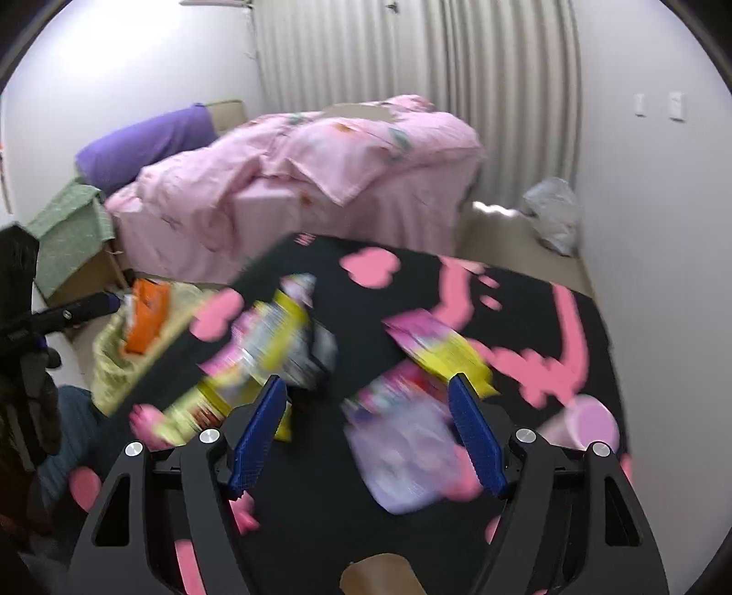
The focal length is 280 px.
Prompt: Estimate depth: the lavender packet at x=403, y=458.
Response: approx. 18.8 cm

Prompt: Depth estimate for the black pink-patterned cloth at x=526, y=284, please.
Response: approx. 36.0 cm

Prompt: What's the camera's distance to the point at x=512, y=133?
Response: approx. 151.6 cm

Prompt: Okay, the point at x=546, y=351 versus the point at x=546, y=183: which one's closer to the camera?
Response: the point at x=546, y=351

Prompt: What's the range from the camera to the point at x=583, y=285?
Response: approx. 114.4 cm

